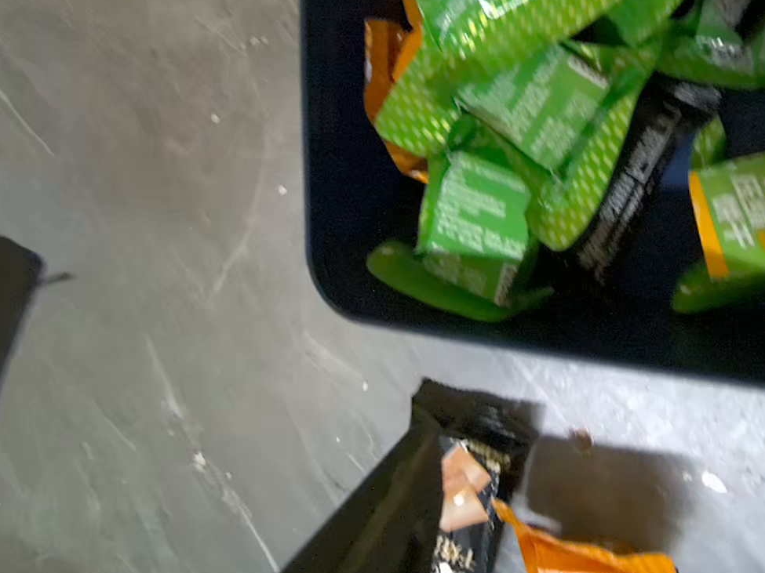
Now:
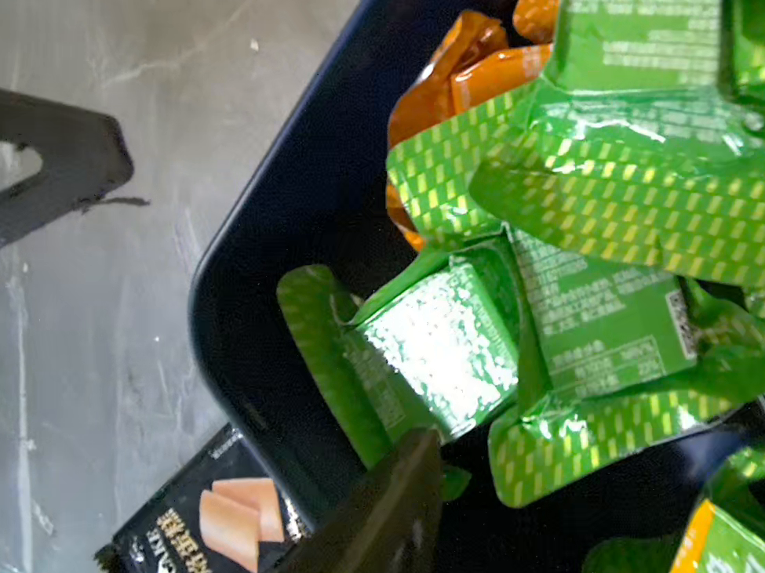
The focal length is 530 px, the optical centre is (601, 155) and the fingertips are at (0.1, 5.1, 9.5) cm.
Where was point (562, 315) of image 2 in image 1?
[521, 123]
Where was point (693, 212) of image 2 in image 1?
out of view
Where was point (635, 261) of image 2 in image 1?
[535, 53]
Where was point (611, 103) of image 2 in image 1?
out of view
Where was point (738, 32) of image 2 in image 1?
out of view
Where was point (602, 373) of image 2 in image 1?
[563, 133]
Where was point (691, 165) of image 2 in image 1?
out of view
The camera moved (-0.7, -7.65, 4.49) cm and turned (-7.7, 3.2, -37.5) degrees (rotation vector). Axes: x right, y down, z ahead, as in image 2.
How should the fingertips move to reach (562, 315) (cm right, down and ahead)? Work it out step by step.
Same point in image 1: (521, 123)
Lens distortion: small
Corrected for the turn = (521, 123) rotated by (7.7, -3.2, 37.5) degrees = (551, 2)
Parallax in y = 2 − 315 = -313 px
Pixels from centre = 2 − 155 = -153 px
Depth = (focal length × move down − pixels from centre × move ahead) ÷ parallax = (530 × (-7.65) − (-153) × 4.49) ÷ (-313) = (-4054.5 − (-686.97)) ÷ (-313) = -3367.53 ÷ (-313) = 10.8 cm
Right of the camera ≈ -0.8 cm
Down from the camera ≈ 3.0 cm
Offset = (right, down, depth) − fingertips = (-0.8, 3.0, 10.8) − (0.1, 5.1, 9.5) = (-0.9, -2.1, 1.3) cm
Between the fingers? no
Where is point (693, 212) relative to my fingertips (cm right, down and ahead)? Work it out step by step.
Same point in image 1: out of view, so can't triangulate
Depth by eye ≈ 10.0 cm
Right of the camera = (x − centre x) × depth ÷ focal length = (693 − 601) × 10.0 ÷ 530 = 1.7 cm
Down from the camera = (y − centre y) × depth ÷ focal length = (212 − 155) × 10.0 ÷ 530 = 1.1 cm
Offset = (right, down, depth) − fingertips = (1.7, 1.1, 10.0) − (0.1, 5.1, 9.5) = (1.6, -4.0, 0.5) cm
Between the fingers? no
